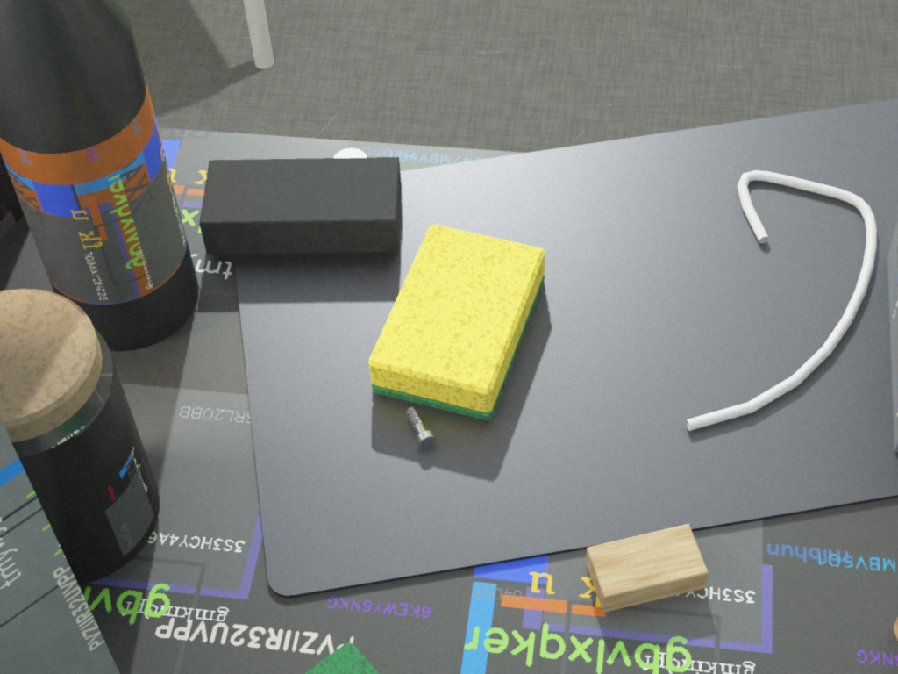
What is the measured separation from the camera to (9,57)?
67.2 cm

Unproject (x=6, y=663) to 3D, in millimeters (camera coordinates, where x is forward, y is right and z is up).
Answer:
(543, -157, -116)

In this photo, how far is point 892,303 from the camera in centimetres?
81.1

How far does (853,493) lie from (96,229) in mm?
393

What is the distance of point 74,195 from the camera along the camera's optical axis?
73.0 centimetres

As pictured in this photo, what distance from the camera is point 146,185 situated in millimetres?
751

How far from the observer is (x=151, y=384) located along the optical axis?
31.93 inches

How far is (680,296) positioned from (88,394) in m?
0.335

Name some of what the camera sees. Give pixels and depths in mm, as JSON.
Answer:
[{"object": "sponge", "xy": [458, 322], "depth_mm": 792}, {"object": "bolt", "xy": [422, 432], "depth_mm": 774}]

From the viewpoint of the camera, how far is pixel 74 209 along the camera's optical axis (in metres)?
0.737

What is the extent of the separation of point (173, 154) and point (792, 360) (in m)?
0.384

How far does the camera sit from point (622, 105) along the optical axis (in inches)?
85.63

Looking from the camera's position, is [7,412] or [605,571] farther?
[605,571]

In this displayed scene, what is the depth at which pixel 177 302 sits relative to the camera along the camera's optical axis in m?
0.820

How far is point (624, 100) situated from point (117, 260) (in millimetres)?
1502

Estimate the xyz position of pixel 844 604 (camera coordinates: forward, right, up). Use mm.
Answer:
(716, 185, -125)

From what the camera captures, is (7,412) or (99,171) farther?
(99,171)

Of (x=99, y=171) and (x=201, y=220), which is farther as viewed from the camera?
(x=201, y=220)
